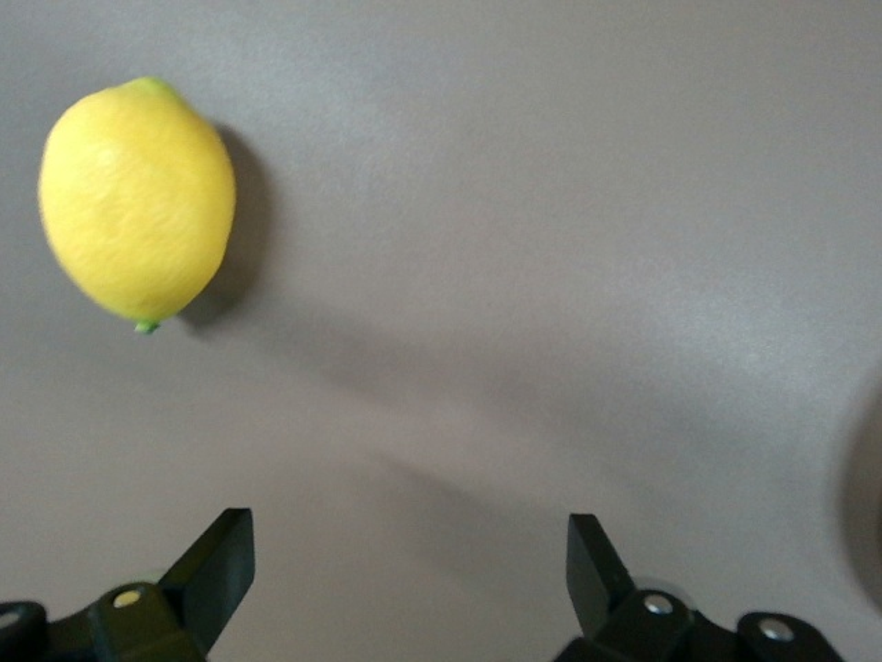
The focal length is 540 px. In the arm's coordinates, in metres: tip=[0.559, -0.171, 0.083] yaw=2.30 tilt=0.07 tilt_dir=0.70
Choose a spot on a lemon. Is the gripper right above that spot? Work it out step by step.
Lemon: at (135, 186)
Going straight down, the gripper lands at: (423, 439)
Error right in the picture: about -0.096 m
Error up in the picture: about 0.111 m
Picture right, in the arm's axes = (cos(yaw), sin(yaw)) = (cos(2.30), sin(2.30)) = (-0.666, 0.746)
Picture up, in the arm's axes = (-sin(yaw), cos(yaw)) = (-0.746, -0.666)
Move = error right * picture right + error up * picture up = -0.096 * (-0.666, 0.746) + 0.111 * (-0.746, -0.666) = (-0.019, -0.146) m
Goal = tip + move = (0.559, -0.171) + (-0.019, -0.146) = (0.540, -0.317) m
Distance to move = sqrt((-0.019)^2 + (-0.146)^2) = 0.147 m
Lined up (within 0.02 m)? 0.147 >= 0.02, so no
